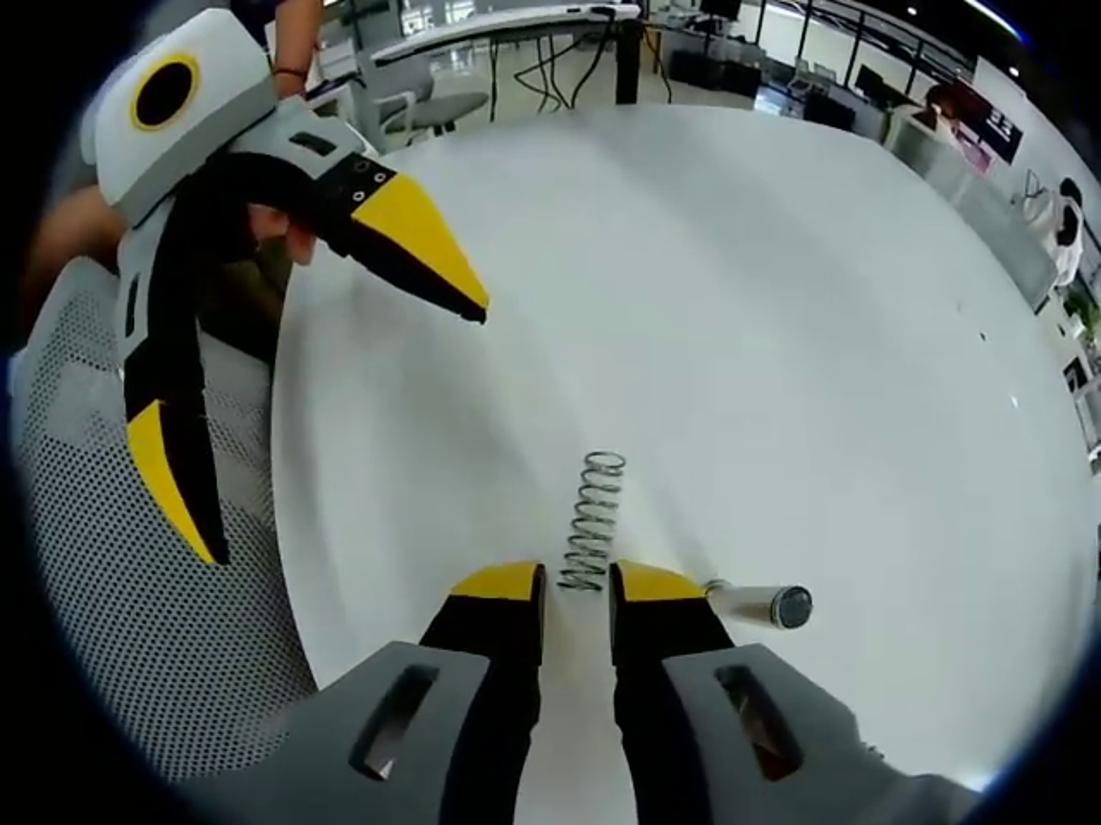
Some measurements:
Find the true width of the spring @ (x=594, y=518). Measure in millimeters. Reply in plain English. About 16 mm across.
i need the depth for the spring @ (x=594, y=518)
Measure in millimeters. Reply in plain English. It's 134 mm away.
